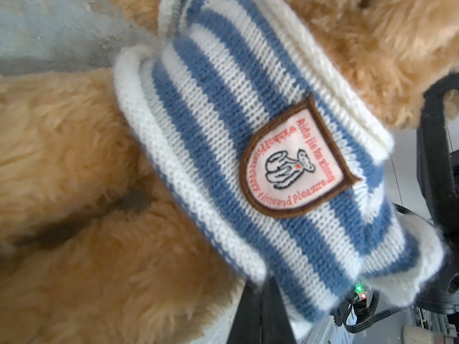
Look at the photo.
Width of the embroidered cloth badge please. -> 3.4 cm
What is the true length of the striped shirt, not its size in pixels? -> 14.9 cm
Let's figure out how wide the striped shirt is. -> 6.7 cm
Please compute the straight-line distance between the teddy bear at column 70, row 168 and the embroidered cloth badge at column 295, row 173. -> 7.7 cm
